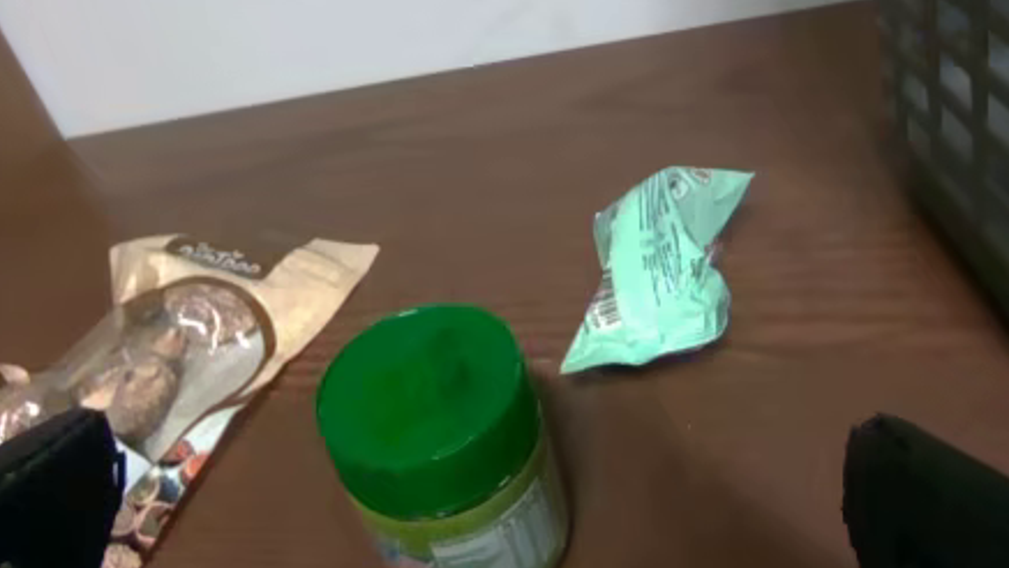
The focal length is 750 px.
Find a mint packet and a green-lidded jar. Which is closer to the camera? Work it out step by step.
Mint packet: at (661, 303), depth ≈ 29.3 cm
Green-lidded jar: at (430, 405), depth ≈ 22.1 cm
Depths: 22.1 < 29.3
Closer: green-lidded jar
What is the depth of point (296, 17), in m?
0.634
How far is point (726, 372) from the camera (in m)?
0.307
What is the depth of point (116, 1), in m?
0.646
